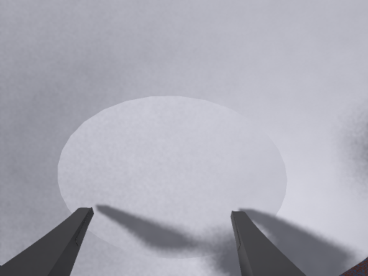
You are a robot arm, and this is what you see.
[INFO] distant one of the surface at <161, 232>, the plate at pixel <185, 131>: the surface at <161, 232>
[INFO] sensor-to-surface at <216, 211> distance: 12.8cm
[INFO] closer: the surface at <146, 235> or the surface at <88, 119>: the surface at <88, 119>
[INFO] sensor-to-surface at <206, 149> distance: 10.2cm
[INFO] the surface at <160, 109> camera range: 9.1cm
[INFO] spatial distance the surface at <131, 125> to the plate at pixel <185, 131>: 2.6cm
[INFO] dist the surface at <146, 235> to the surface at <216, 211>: 5.6cm
